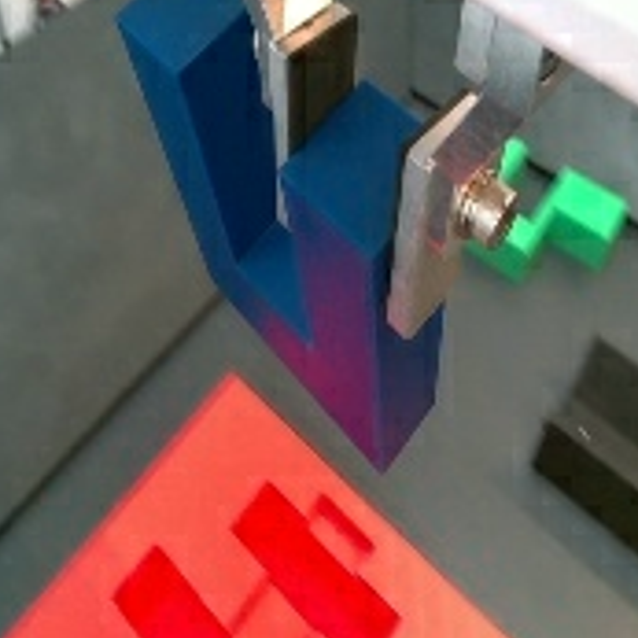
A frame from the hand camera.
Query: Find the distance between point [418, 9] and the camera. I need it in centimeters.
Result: 65 cm
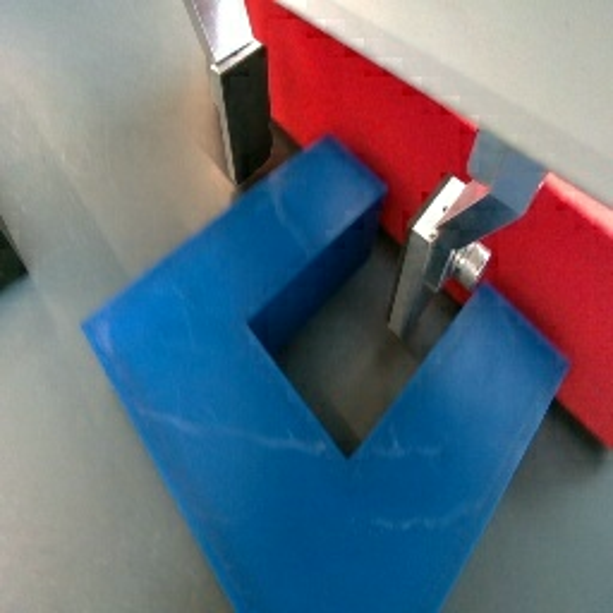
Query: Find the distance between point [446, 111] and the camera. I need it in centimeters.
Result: 12 cm
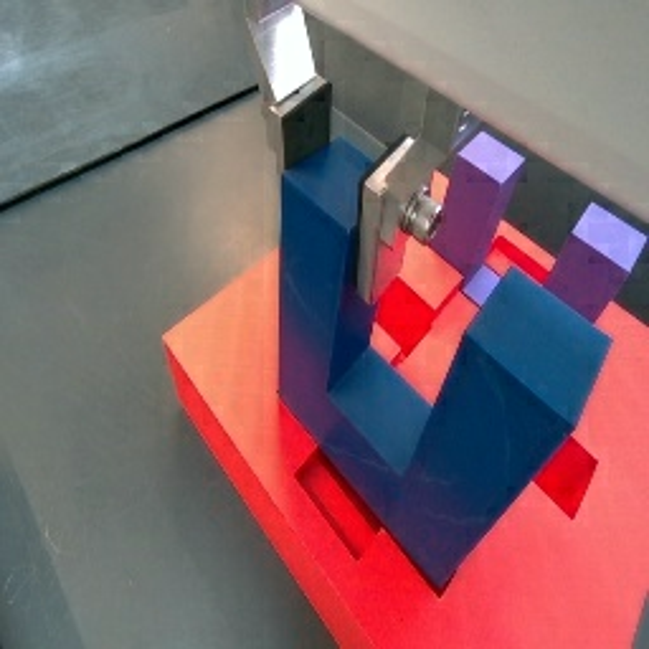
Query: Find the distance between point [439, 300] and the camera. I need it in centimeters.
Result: 25 cm
